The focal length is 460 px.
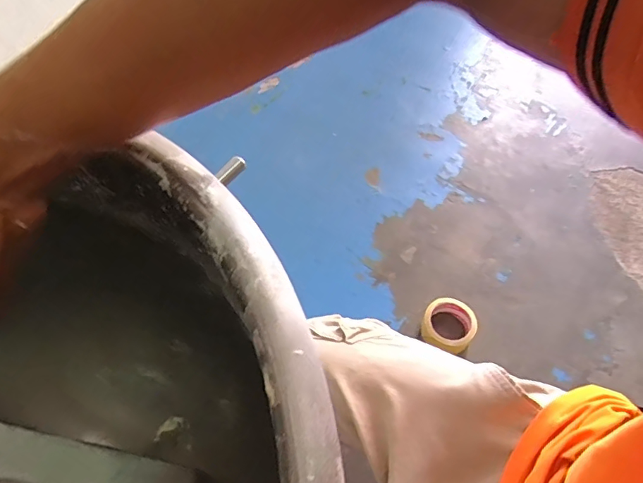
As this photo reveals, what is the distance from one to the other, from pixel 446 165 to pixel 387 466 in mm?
831

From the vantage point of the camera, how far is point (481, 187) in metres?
1.158

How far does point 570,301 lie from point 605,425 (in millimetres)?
580

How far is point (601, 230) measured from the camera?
3.661 feet

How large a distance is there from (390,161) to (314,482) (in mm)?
1045

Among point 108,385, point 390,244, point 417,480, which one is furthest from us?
point 390,244

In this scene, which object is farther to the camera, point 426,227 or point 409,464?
point 426,227

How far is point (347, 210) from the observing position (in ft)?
3.522

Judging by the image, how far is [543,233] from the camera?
1.102 metres

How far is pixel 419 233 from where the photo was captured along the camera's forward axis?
1.063 metres

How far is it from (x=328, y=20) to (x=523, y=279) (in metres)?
0.926

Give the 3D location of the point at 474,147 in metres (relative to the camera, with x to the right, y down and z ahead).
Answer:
(0.416, -0.255, 1.259)

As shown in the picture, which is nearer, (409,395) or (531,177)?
(409,395)

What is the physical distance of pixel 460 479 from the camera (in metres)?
0.503

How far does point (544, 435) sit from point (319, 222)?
0.650 m

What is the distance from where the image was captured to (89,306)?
1.832 feet

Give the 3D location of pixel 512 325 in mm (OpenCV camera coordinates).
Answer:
(392, 172, 949)

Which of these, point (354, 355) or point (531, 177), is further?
point (531, 177)

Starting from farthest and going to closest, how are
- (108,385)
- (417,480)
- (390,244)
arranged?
(390,244) → (108,385) → (417,480)

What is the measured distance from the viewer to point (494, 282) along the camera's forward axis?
1005 millimetres

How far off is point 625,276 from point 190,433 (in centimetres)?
97.7

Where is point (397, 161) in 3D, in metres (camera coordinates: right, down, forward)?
(0.189, -0.201, 1.157)

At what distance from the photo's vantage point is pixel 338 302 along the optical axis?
3.133 feet
